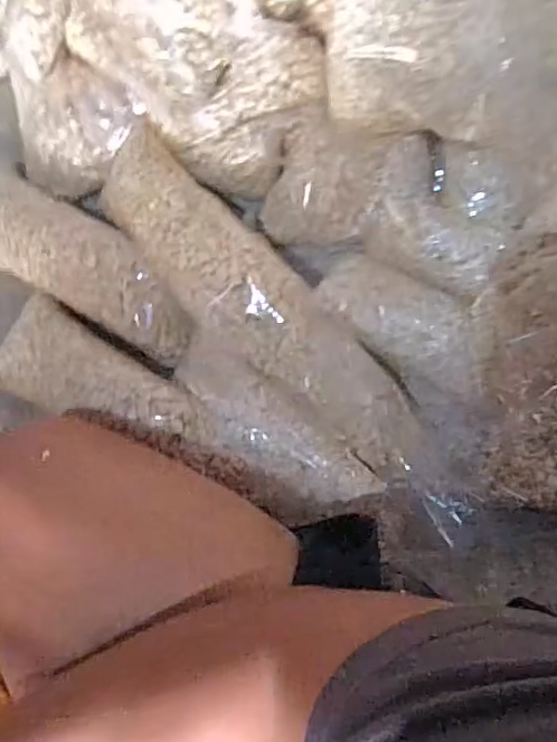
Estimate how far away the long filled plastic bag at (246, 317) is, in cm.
51.9
